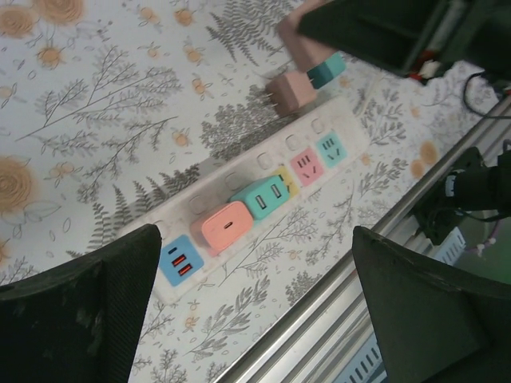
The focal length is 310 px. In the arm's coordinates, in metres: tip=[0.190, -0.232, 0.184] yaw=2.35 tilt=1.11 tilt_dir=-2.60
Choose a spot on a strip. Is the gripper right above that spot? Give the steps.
Strip: pixel (227, 177)
Where the gripper would land: (185, 240)
Offset right in the picture ≈ 0.036 m
Offset up in the picture ≈ 0.061 m
Picture right, in the arm's axes = (cos(yaw), sin(yaw)) = (cos(2.35), sin(2.35)) = (-0.703, 0.711)
Picture up, in the arm's axes = (-sin(yaw), cos(yaw)) = (-0.711, -0.703)
Move = offset right × picture right + offset up × picture up = 0.036 × (-0.703, 0.711) + 0.061 × (-0.711, -0.703) = (-0.069, -0.017) m
New position = tip + move = (0.190, -0.232) + (-0.069, -0.017) = (0.121, -0.249) m
Length of the move = √((-0.069)² + (-0.017)²) = 0.071 m
Lined up (within 0.02 m)? 0.071 ≥ 0.02, so no
